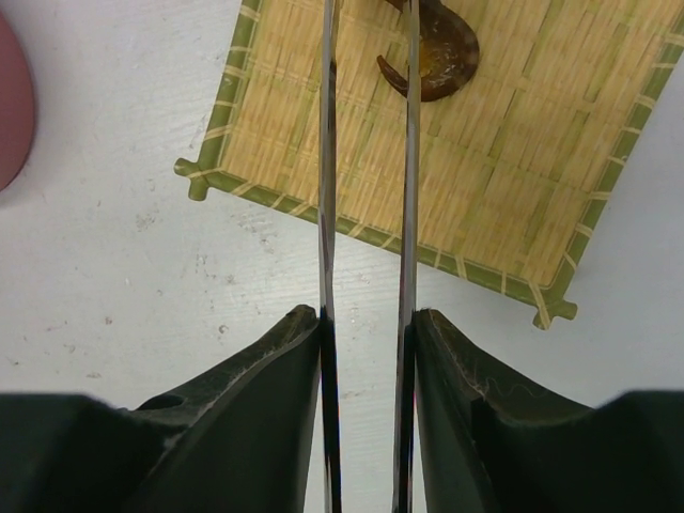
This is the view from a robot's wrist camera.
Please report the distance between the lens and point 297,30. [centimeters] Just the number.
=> 23.9
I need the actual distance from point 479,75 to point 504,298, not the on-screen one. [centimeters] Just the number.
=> 12.6
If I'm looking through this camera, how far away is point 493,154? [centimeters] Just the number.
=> 24.2
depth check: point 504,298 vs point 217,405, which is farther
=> point 504,298
